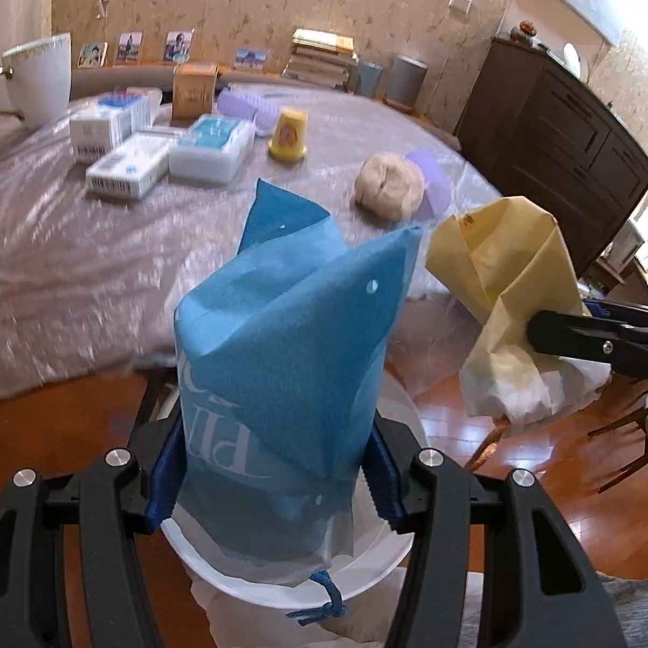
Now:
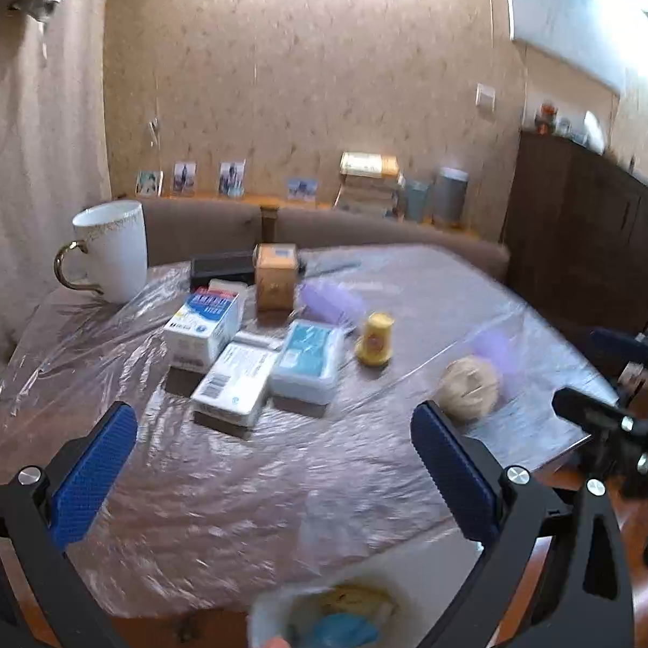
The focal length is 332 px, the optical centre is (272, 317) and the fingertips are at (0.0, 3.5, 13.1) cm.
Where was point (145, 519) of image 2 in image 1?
[16, 289]
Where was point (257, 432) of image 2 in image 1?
[148, 203]
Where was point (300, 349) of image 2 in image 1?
[203, 132]
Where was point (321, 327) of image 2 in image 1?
[231, 120]
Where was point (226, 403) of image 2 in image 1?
[119, 174]
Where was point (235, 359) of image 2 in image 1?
[136, 143]
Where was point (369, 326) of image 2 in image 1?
[282, 116]
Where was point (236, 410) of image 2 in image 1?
[127, 178]
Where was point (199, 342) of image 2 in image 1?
[102, 126]
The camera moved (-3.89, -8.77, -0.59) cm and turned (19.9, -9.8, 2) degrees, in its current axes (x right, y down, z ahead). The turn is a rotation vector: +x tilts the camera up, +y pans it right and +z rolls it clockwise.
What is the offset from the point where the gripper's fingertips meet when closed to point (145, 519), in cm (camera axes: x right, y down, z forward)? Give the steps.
Same point in image 1: (16, 289)
Lens distortion: too large to triangulate
Depth by eye ≈ 17.7 cm
Right of the camera ≈ -8.3 cm
Down from the camera ≈ 13.3 cm
From the fingertips = (right, down, depth) - fingertips = (-8.3, 13.3, 17.7) - (0.0, 3.5, 13.1) = (-8.3, 9.8, 4.6) cm
Between the fingers? no
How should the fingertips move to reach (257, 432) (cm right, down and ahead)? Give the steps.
Same point in image 1: (148, 203)
Lens distortion: too large to triangulate
Depth by eye ≈ 24.4 cm
Right of the camera ≈ -1.1 cm
Down from the camera ≈ 8.9 cm
From the fingertips = (right, down, depth) - fingertips = (-1.1, 8.9, 24.4) - (0.0, 3.5, 13.1) = (-1.1, 5.4, 11.3) cm
Between the fingers? no
